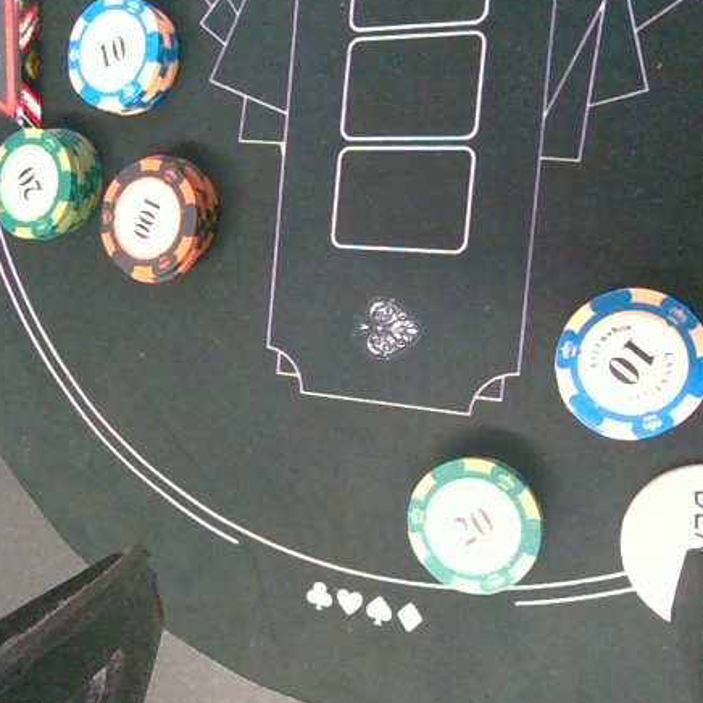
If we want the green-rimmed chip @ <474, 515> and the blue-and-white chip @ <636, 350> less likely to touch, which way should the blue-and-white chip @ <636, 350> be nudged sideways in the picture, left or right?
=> right
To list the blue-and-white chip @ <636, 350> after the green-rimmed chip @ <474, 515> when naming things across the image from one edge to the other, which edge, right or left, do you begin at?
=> left
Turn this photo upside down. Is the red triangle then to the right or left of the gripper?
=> right
